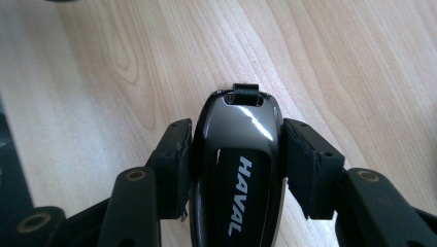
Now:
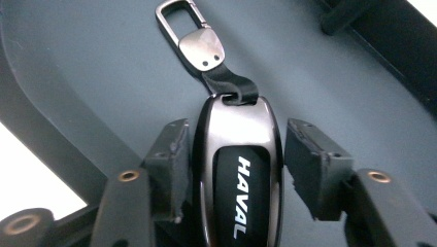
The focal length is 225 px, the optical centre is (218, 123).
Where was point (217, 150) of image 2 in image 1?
moved
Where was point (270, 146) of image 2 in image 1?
moved
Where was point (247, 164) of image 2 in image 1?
moved
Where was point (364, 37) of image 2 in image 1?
out of view
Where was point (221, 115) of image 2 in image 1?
moved
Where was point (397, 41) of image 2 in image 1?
out of view
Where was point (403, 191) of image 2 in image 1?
on the gripper
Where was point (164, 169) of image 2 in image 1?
on the gripper
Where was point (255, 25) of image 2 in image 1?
out of view
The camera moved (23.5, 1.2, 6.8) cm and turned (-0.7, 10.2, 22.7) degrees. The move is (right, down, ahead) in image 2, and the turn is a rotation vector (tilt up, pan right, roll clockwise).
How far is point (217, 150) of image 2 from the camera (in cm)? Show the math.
In image 1: it moved, so can't triangulate
Estimated depth ≈ 8.4 cm
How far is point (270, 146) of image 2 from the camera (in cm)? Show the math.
In image 1: it moved, so can't triangulate
Estimated depth ≈ 8.5 cm
